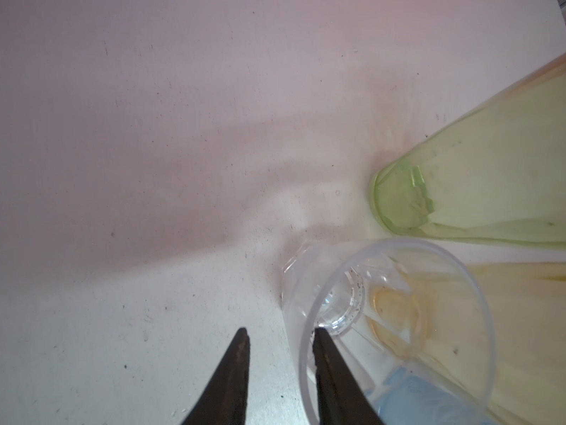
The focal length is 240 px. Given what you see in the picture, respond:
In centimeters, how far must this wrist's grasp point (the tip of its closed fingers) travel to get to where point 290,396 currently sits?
10.2

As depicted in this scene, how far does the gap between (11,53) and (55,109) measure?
40 millimetres

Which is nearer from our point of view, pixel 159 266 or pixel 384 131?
pixel 159 266

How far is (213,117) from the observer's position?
0.569 ft

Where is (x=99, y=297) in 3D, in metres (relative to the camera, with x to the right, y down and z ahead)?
(-0.110, 0.047, 0.142)

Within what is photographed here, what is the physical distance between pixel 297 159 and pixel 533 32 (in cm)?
37.9

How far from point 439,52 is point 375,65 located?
8.9cm

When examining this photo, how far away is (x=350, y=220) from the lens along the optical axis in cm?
19.7

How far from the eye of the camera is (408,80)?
0.233m

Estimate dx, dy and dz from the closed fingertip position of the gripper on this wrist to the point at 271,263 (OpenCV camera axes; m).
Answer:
(-0.007, -0.015, 0.079)

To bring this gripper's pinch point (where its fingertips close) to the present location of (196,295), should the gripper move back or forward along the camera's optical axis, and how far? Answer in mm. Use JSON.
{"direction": "forward", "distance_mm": 62}

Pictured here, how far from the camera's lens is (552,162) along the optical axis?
0.088m

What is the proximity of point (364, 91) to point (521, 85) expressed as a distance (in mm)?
129

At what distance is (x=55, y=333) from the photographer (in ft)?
0.440

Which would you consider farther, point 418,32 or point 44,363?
point 418,32

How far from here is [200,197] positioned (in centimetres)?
16.5

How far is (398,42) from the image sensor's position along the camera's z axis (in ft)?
0.772

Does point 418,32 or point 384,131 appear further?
point 418,32

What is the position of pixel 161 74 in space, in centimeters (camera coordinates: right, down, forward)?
(-8.6, -9.2, 16.6)

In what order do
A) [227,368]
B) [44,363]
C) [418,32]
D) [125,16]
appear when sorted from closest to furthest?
[227,368], [44,363], [125,16], [418,32]

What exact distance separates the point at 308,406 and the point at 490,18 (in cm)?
42.0

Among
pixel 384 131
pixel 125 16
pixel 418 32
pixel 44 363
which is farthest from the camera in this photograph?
pixel 418 32

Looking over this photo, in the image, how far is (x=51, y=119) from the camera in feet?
0.475

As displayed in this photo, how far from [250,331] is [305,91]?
17.9 cm

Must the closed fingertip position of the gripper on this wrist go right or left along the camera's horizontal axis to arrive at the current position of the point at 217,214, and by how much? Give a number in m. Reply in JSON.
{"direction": "left", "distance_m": 0.044}

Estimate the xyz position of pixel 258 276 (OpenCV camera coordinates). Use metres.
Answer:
(-0.018, 0.043, 0.170)

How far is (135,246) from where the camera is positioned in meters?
0.150
